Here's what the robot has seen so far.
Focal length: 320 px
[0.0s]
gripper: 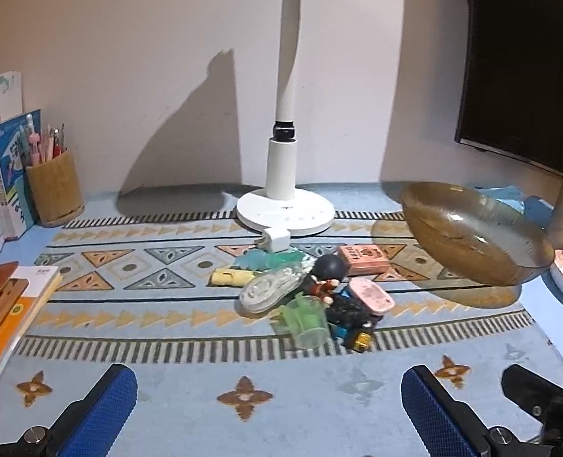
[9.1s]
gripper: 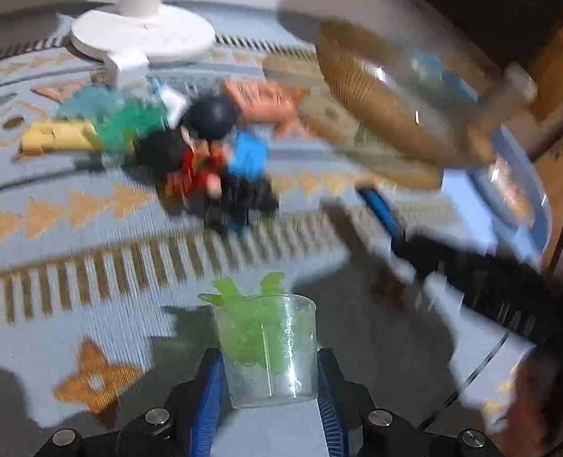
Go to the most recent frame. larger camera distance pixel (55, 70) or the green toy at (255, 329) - pixel (55, 70)
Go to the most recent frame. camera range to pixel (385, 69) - 43.3 centimeters
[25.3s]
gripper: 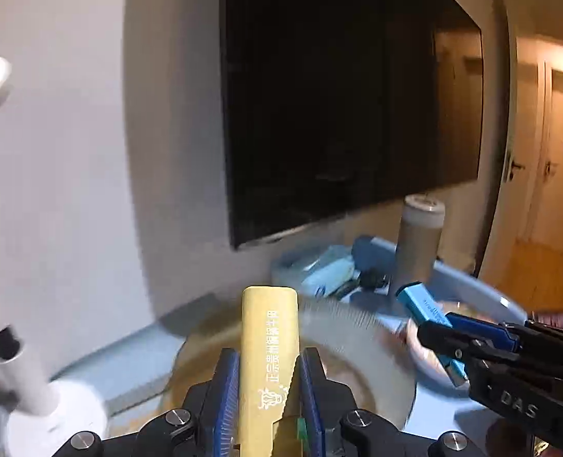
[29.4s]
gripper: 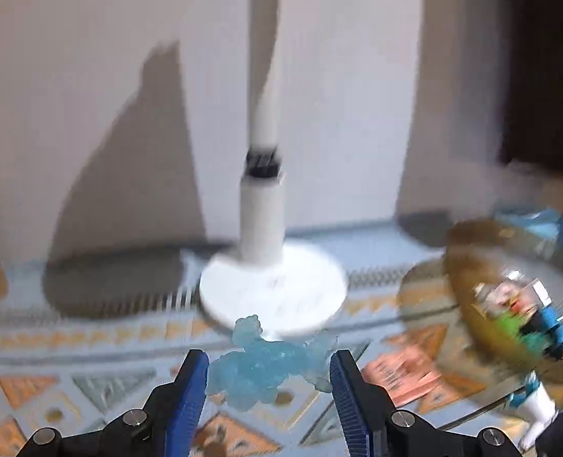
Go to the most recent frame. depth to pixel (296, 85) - 33.9 centimeters
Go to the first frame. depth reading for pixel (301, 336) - 26.0 centimeters
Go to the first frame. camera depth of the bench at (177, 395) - 21.8 centimeters
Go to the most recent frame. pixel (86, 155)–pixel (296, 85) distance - 25.6 centimeters
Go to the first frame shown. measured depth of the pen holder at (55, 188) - 43.5 centimeters
